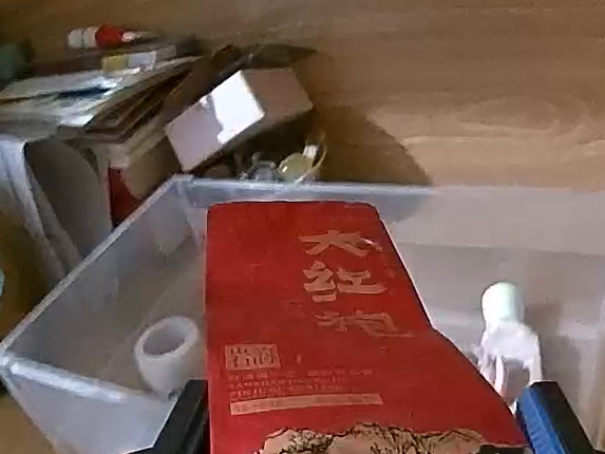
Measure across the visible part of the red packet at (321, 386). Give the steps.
Actual span ≈ 5.2 cm
Opposite edges: (209, 390), (484, 382)
Span in the image = √((484 - 209)² + (390 - 382)²) = 275 px
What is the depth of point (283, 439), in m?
0.100
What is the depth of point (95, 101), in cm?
35.9
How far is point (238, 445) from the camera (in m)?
0.098
